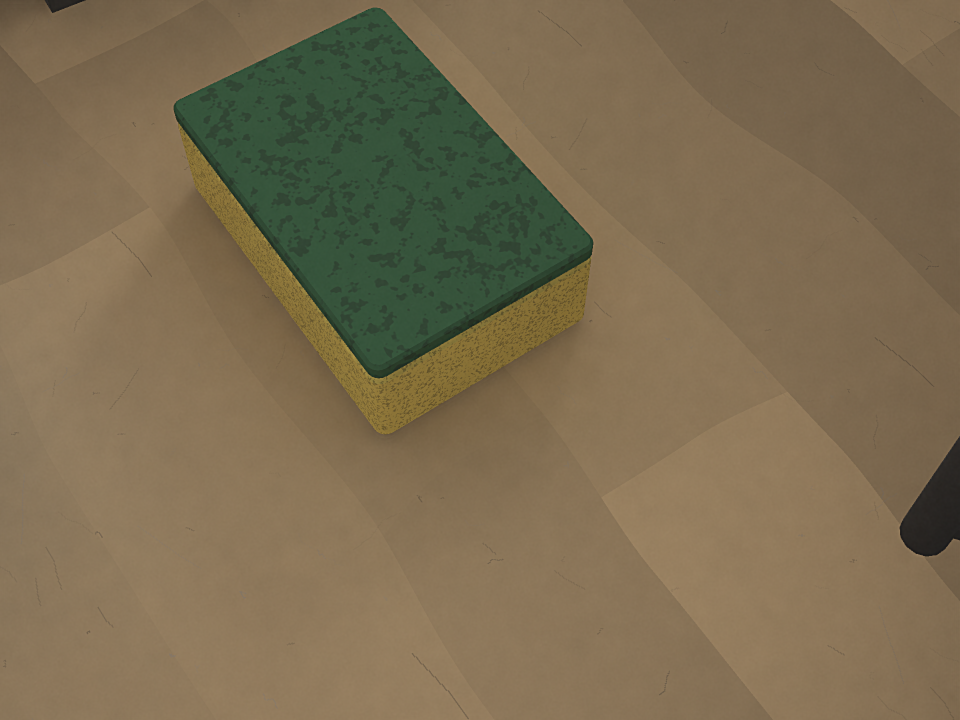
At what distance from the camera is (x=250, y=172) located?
366 millimetres

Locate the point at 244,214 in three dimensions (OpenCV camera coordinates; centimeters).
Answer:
(-6.6, -4.1, 36.9)

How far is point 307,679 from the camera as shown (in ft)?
1.083

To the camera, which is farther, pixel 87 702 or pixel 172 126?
pixel 172 126

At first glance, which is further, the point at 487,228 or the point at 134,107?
the point at 134,107

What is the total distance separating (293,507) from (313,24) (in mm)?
181

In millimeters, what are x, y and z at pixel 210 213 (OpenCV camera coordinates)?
(-83, -45, 406)

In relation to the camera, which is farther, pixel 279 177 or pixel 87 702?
pixel 279 177

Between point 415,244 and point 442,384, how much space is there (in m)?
0.039

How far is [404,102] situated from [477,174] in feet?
0.112

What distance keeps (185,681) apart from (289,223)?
12.3 centimetres

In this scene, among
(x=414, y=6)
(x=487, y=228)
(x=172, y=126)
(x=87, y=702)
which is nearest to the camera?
(x=87, y=702)

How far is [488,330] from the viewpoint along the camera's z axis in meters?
0.353

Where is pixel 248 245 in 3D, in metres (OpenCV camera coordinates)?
(-0.068, -0.034, 0.385)

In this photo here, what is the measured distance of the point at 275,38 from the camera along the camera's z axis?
445mm

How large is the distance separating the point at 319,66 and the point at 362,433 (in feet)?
0.362

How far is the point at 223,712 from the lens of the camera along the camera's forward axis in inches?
12.81

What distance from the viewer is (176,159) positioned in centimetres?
41.7

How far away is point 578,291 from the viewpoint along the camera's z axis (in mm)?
369

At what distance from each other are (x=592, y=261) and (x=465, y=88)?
8.0 centimetres

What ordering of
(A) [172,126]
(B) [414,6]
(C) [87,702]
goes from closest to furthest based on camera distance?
(C) [87,702] < (A) [172,126] < (B) [414,6]

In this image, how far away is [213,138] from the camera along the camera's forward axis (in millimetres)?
373

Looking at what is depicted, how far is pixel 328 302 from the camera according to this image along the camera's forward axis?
344 mm
